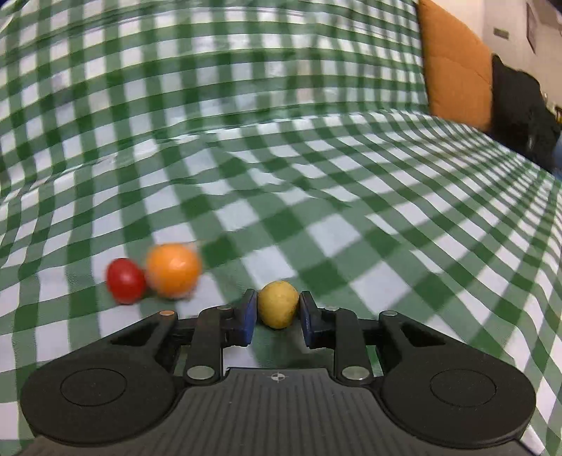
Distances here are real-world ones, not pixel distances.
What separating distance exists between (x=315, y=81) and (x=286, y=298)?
45.3 cm

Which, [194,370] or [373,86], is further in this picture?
[373,86]

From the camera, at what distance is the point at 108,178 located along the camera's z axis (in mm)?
267

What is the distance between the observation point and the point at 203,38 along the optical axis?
12.68 inches

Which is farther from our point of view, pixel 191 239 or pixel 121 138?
pixel 121 138

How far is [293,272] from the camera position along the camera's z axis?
0.597 ft

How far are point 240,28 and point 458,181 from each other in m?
0.429

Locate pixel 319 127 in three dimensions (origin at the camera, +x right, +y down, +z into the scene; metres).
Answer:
(0.065, -0.172, 0.395)

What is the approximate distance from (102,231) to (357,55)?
1.855 feet

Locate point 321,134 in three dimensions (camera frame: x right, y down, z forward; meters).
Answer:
(0.068, -0.158, 0.389)

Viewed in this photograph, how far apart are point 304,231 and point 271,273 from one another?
0.047 m

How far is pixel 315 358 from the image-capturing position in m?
0.136

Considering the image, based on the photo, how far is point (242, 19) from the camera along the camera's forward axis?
0.333m

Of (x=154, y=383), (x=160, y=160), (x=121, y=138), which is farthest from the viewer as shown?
(x=121, y=138)

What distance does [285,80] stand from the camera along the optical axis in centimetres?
41.3

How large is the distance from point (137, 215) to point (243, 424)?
0.226 metres

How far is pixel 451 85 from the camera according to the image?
542 millimetres

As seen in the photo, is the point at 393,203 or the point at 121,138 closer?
the point at 393,203

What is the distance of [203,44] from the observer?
327mm

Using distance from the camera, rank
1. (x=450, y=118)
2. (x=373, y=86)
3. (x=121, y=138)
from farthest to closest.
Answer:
(x=450, y=118), (x=373, y=86), (x=121, y=138)

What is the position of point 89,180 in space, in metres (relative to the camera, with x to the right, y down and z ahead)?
(-0.235, -0.068, 0.261)

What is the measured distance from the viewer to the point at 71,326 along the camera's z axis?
13.5 centimetres

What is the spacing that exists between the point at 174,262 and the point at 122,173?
0.633 feet
